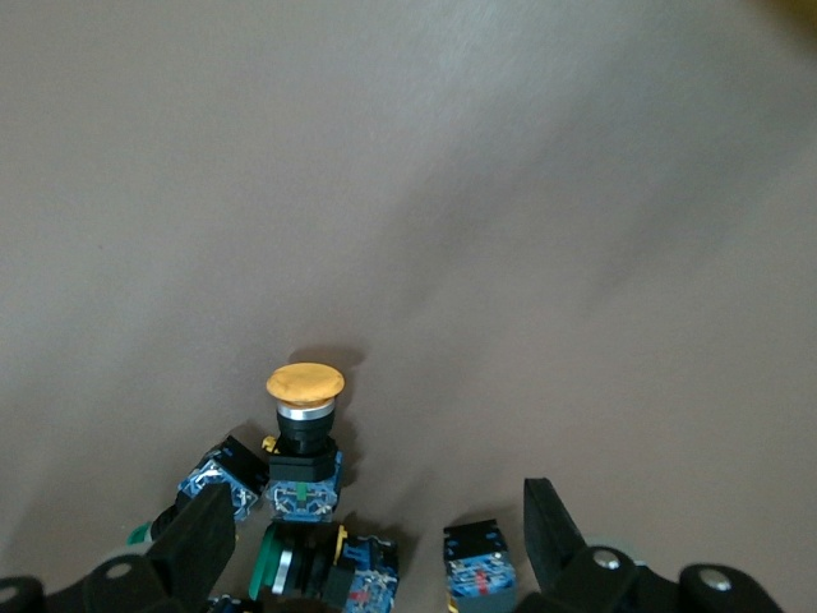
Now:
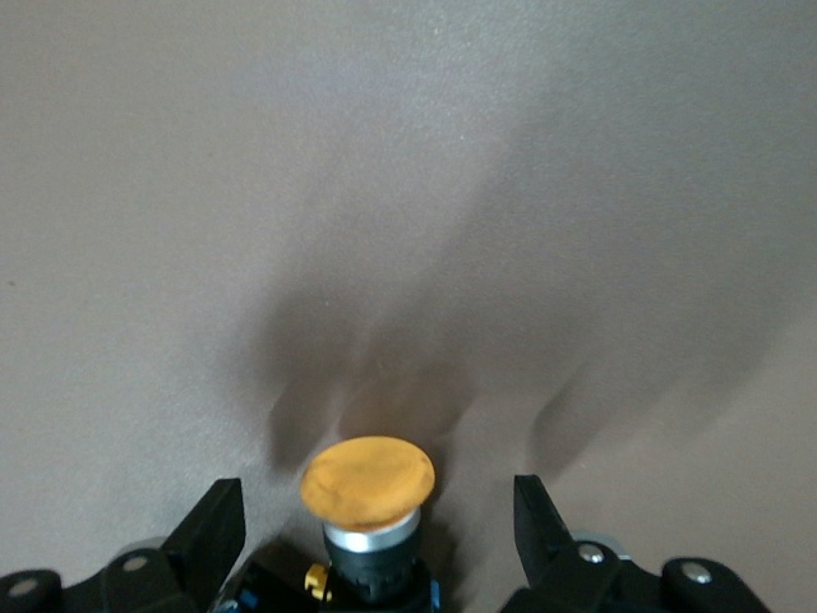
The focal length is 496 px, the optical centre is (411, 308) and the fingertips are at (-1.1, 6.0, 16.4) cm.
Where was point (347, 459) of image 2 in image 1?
[295, 371]
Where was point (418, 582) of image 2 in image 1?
[329, 448]
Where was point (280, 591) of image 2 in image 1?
[246, 454]
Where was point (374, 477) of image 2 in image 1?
[309, 380]
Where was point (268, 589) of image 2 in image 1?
[239, 451]
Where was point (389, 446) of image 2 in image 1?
[320, 368]
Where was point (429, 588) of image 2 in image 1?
[335, 453]
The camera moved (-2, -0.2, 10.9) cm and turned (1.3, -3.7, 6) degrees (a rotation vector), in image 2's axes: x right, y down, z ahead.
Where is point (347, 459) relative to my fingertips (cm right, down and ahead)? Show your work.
Match in image 1: (295, 371)
Lens distortion: small
Without the rotation = (295, 371) rotated by (-1.3, 3.7, -6) degrees = (336, 392)
Disparity in y = 392 - 459 = -67 px
Pixels from centre = 392 - 308 = 84 px
Depth = (focal length * move down - pixels from centre * move ahead) / disparity = (496 * (-0.2) - 84 * 10.9) / (-67) = (-99.2 - 915.6) / (-67) = -1014.8 / (-67) = 15.1 cm
Right of the camera = (x - centre x) * depth / focal length = (347 - 411) * 15.1 / 496 = -1.9 cm
Down from the camera = (y - centre y) * depth / focal length = (459 - 308) * 15.1 / 496 = 4.6 cm
Offset = (right, down, depth) - fingertips = (-1.9, 4.6, 15.1) - (-1.1, 6.0, 16.4) = (-0.8, -1.4, -1.3) cm
Would closing now pinch that exact spot? maybe
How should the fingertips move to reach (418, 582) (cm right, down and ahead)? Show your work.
Match in image 1: (329, 448)
Lens distortion: small
Without the rotation = (329, 448) rotated by (-1.3, 3.7, -6) degrees = (377, 465)
Disparity in y = 465 - 582 = -117 px
Pixels from centre = 465 - 308 = 157 px
Depth = (focal length * move down - pixels from centre * move ahead) / disparity = (496 * (-0.2) - 157 * 10.9) / (-117) = (-99.2 - 1711.3) / (-117) = -1810.5 / (-117) = 15.5 cm
Right of the camera = (x - centre x) * depth / focal length = (418 - 411) * 15.5 / 496 = 0.2 cm
Down from the camera = (y - centre y) * depth / focal length = (582 - 308) * 15.5 / 496 = 8.6 cm
Offset = (right, down, depth) - fingertips = (0.2, 8.6, 15.5) - (-1.1, 6.0, 16.4) = (1.3, 2.6, -0.9) cm
Would closing now pinch that exact spot? no
